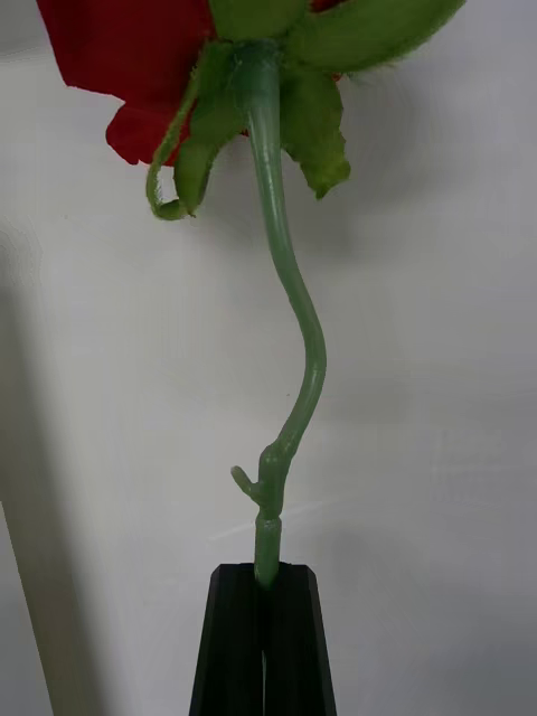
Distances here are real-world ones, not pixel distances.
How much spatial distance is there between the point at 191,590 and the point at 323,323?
11.0 centimetres

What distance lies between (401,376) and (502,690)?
0.120 meters

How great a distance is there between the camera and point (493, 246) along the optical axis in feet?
0.438

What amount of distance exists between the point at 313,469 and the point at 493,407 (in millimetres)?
62

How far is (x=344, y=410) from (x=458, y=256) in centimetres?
6.0

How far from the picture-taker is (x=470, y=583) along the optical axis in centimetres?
15.0

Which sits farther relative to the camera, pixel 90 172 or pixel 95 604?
pixel 95 604

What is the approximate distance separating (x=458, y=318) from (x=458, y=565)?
0.085 m

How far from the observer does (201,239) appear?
0.470 ft

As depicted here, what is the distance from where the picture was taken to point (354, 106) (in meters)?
0.132

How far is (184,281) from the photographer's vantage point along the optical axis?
0.146 m

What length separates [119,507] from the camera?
0.528 ft

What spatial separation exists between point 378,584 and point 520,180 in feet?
0.460

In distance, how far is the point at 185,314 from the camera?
5.81 inches

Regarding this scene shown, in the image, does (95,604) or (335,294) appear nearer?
(335,294)

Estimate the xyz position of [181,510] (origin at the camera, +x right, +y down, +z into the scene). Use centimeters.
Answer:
(-3.1, 5.5, 15.8)

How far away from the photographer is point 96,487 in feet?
0.528

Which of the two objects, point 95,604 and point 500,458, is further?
point 95,604

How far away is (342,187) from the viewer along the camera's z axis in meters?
0.136

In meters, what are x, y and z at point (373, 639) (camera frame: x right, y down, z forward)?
(0.039, 0.102, 0.157)

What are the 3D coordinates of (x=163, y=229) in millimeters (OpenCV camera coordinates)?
(-34, -42, 144)
